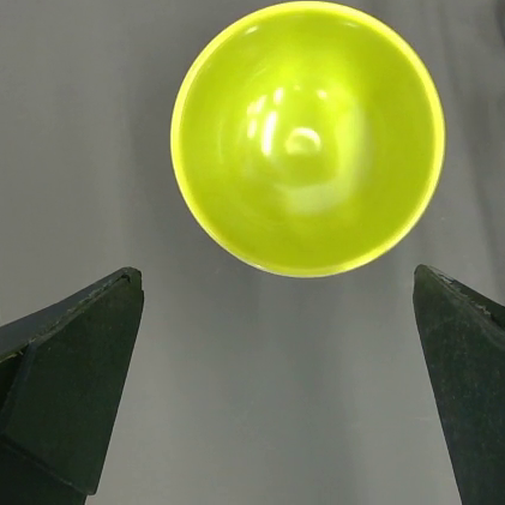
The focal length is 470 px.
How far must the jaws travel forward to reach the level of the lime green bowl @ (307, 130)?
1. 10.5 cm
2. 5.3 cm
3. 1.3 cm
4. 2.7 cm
1. 10.5 cm
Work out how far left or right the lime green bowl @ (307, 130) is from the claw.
Right by 1.6 cm.
